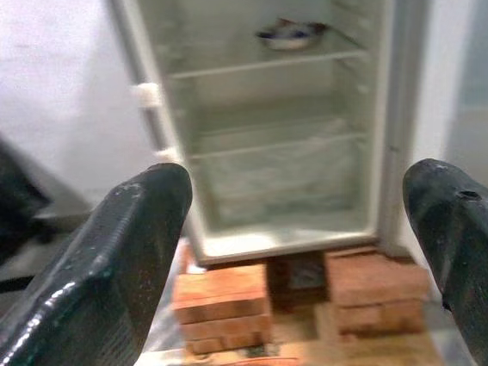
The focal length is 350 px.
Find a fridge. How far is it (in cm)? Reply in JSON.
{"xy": [353, 131], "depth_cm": 77.9}
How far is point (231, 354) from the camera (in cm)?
82.4
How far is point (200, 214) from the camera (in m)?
0.762
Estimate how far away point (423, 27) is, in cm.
50.2
